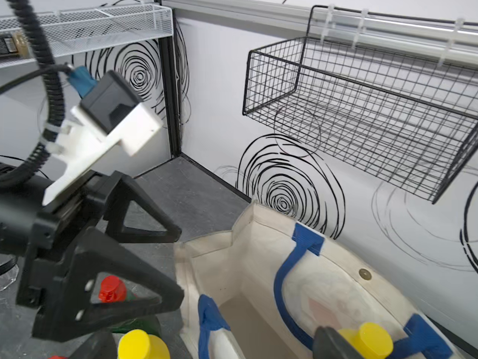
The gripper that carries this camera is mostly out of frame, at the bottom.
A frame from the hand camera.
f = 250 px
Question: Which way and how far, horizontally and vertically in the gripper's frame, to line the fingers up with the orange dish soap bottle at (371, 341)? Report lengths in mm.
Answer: Move the gripper 140 millimetres to the right and 123 millimetres down.

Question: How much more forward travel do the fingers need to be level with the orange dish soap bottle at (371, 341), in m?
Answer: 0.088 metres forward.

